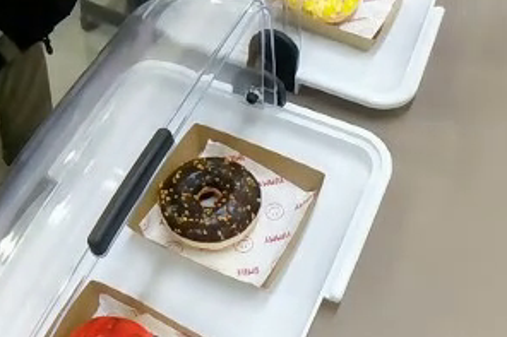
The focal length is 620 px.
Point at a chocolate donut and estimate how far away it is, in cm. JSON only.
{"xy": [211, 199], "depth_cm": 56.8}
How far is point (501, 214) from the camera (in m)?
0.60
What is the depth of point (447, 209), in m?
0.60
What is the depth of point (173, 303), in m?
0.53
